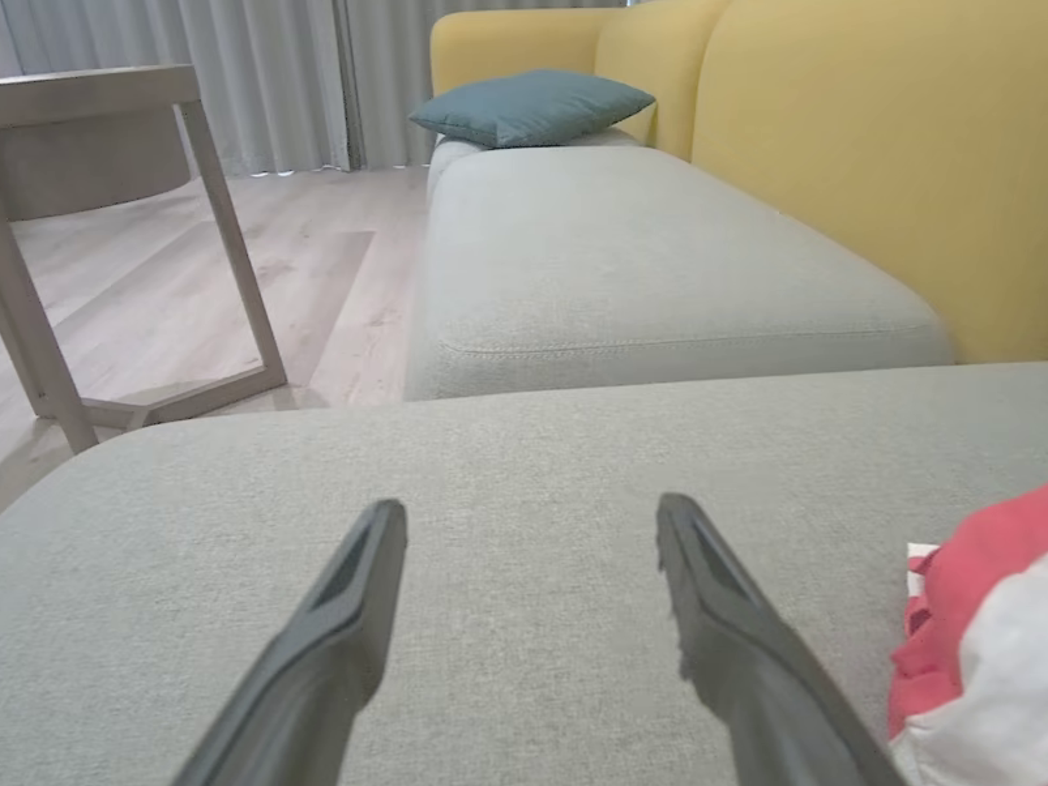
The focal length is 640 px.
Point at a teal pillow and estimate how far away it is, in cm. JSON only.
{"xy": [537, 109], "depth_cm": 152.9}
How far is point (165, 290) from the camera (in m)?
1.801
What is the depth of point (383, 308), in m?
1.629
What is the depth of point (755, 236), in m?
0.784
